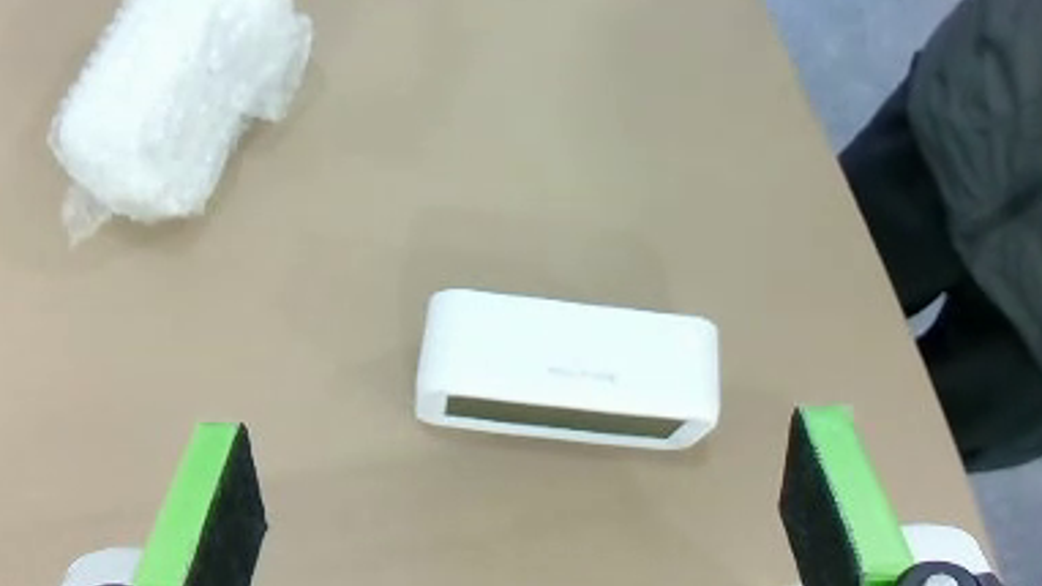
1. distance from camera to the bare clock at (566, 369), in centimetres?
It's about 42.3 centimetres away.
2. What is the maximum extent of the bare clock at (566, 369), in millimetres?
Looks like 133 millimetres.
